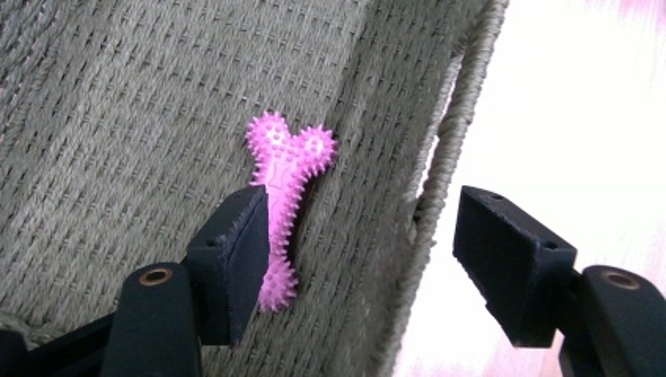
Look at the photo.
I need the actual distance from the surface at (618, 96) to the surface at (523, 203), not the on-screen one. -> 0.117 metres
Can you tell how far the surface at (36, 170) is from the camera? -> 0.224 metres
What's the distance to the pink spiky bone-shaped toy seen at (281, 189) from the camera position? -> 0.204 metres
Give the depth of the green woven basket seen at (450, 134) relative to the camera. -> 0.126 metres
